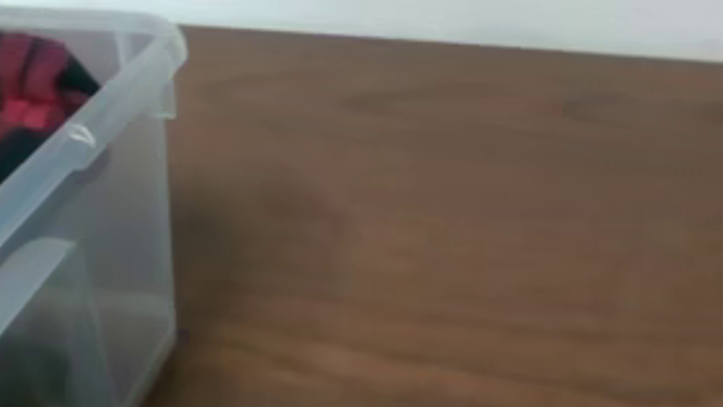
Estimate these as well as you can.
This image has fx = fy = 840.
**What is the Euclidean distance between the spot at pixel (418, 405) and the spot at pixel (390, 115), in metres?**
roughly 0.240 meters

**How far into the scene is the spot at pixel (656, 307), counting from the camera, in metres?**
roughly 0.373 meters

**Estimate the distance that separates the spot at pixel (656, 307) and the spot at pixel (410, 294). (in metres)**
roughly 0.110 meters

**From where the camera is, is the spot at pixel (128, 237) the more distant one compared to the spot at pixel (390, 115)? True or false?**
false

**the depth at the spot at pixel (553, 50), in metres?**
roughly 0.602 meters

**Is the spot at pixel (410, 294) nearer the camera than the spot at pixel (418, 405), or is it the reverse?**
the spot at pixel (418, 405)

